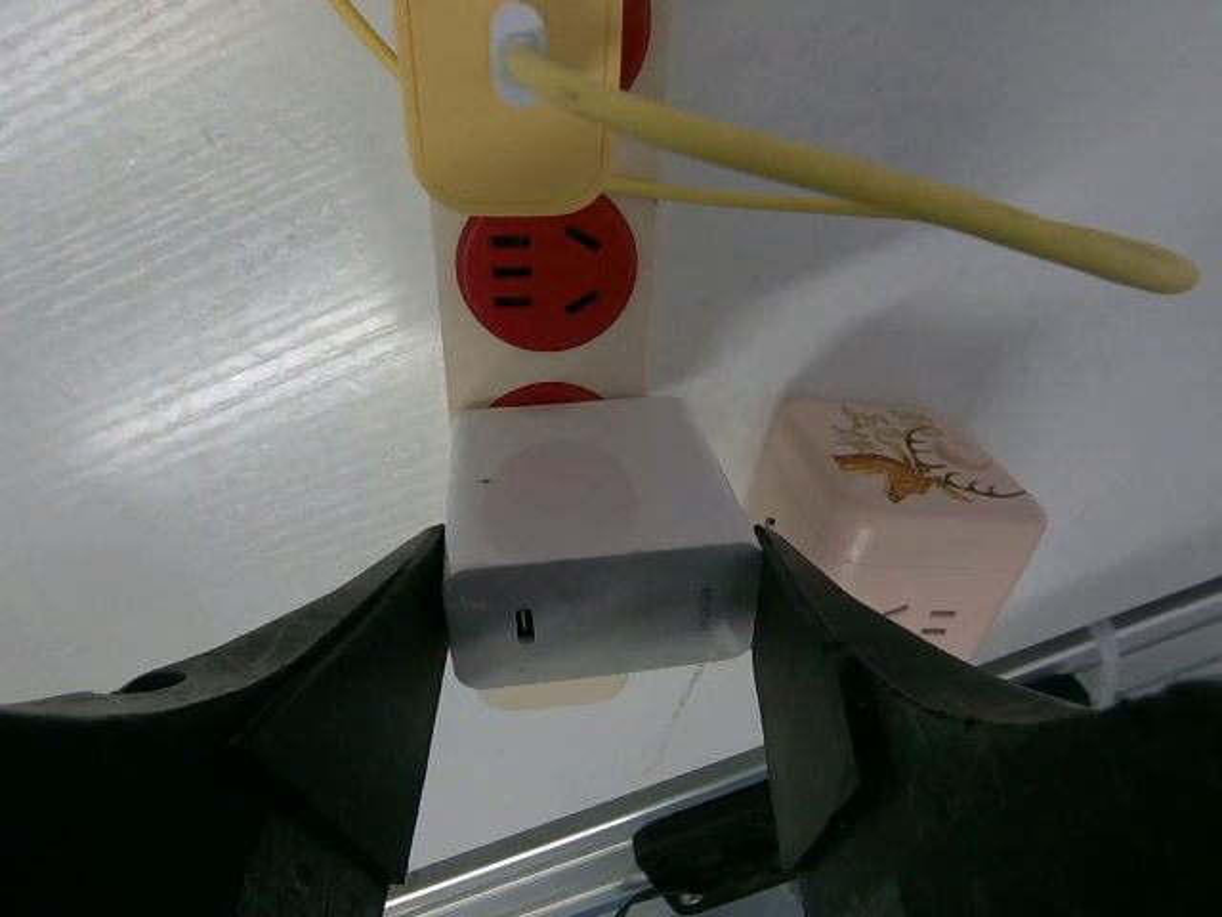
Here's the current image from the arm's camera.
If the arms must not cross, with one working from the image's left and the other from its right, which object goes to the left arm, the pink cube adapter or the white charger block at [594, 526]? -> The white charger block
If y increases upward from the bottom of the image, is the y of the white charger block at [594, 526] minus the y of the cream power strip positive or negative? -> Negative
After turning the picture upside down, would the cream power strip end up nearer the top edge than the white charger block at [594, 526]? -> No
Would a stick that only spans the distance from the camera to the yellow plug be long enough to touch the pink cube adapter from the camera? -> No
To get the pink cube adapter sharp after focusing on the yellow plug, would the focus have to move closer in? -> No
Does nudging the cream power strip on its left side, as the camera sees it, move it closer or farther, relative to the pink cube adapter? -> Closer
